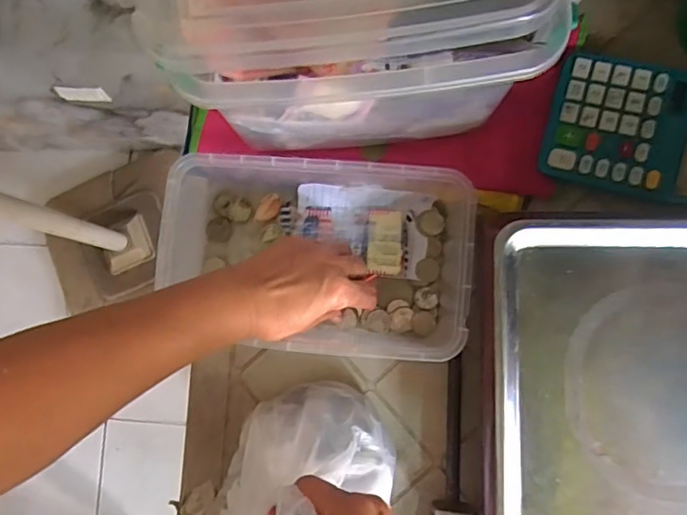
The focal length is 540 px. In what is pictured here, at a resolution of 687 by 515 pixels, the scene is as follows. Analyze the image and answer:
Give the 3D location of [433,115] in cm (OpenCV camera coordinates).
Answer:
(7.4, -11.8, 45.4)

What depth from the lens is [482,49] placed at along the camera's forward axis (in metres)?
0.350

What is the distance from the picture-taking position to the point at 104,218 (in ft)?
4.039

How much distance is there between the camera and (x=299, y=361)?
51.1 cm

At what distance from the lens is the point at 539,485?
38.8cm

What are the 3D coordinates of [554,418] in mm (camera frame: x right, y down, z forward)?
(150, 115, 394)

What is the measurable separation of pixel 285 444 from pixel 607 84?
419 mm

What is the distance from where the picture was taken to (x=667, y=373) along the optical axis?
39.0 centimetres

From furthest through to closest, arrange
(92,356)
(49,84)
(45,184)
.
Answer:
1. (45,184)
2. (49,84)
3. (92,356)

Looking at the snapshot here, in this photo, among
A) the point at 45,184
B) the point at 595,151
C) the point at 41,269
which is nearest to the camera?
the point at 595,151

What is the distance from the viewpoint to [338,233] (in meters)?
0.517

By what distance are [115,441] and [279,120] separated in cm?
105.1

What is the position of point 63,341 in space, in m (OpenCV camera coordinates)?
(-0.166, 0.050, 0.315)

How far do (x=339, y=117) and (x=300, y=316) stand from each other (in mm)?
159

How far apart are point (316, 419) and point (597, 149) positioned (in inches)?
13.41

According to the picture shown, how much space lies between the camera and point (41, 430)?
0.957ft

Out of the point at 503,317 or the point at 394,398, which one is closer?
the point at 503,317

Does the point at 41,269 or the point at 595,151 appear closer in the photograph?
the point at 595,151

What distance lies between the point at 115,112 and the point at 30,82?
15.0 centimetres

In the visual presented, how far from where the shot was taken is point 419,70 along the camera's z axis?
356 millimetres

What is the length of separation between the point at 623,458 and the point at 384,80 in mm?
309

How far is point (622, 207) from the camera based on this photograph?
502 mm

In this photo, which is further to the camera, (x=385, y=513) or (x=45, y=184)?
(x=45, y=184)
